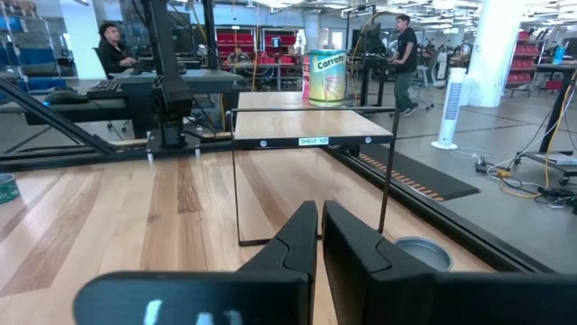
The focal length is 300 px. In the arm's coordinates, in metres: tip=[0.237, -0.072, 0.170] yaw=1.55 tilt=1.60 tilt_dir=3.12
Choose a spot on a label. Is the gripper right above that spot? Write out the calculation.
Label: at (305, 141)
Going straight down, the gripper lands: below the picture
Offset right in the picture ≈ 0.003 m
Offset up in the picture ≈ 0.243 m
Picture right, in the arm's axes = (cos(yaw), sin(yaw)) = (cos(1.55), sin(1.55)) = (0.021, 1.000)
Picture up, in the arm's axes = (-sin(yaw), cos(yaw)) = (-1.000, 0.021)
Move = offset right × picture right + offset up × picture up = 0.003 × (0.021, 1.000) + 0.243 × (-1.000, 0.021) = (-0.243, 0.008) m
New position = tip + move = (0.237, -0.072) + (-0.243, 0.008) = (-0.006, -0.064) m
Distance to move = √((-0.243)² + 0.008²) = 0.243 m
Lined up (within 0.02 m)? 0.243 ≥ 0.02, so no
